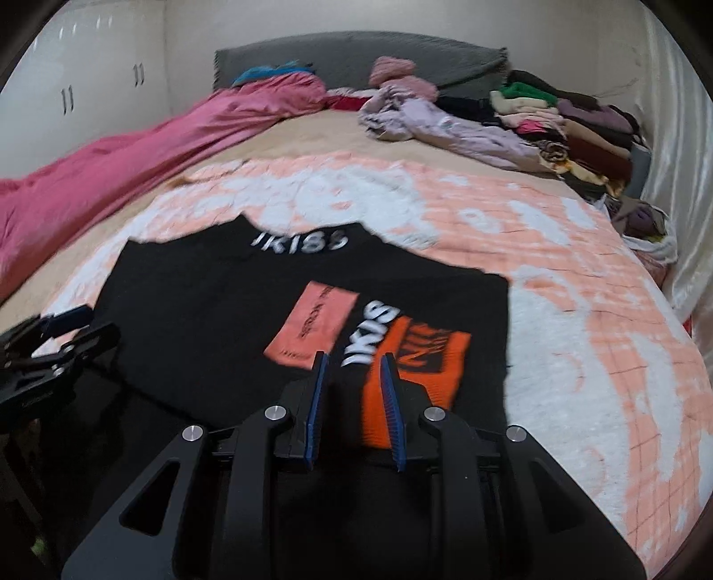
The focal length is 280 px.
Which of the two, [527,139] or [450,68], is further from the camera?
[450,68]

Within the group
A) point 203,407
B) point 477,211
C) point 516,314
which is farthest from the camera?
point 477,211

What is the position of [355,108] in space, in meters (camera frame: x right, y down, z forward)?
(0.005, -1.034, 1.275)

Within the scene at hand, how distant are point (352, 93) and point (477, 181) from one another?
129.7cm

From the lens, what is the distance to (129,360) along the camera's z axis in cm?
14.2

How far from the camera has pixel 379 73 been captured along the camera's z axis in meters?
1.216

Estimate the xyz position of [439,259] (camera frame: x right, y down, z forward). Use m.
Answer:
(0.083, -0.033, 0.259)

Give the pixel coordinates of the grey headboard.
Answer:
[357, 54]

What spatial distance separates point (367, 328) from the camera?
17.5 centimetres

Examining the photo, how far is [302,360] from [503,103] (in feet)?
5.936

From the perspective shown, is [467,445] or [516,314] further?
[516,314]

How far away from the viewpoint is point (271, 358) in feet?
0.541

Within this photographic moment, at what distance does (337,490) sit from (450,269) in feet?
0.634

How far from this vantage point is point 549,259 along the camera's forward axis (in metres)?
0.270

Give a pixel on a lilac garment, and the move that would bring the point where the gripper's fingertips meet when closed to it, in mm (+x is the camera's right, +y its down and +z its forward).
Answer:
(446, 125), offset (289, -567, 583)

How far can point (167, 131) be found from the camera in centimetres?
53.1

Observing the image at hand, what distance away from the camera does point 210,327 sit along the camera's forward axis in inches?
7.08

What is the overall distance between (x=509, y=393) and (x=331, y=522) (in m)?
0.139

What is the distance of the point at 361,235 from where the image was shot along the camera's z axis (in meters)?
0.262
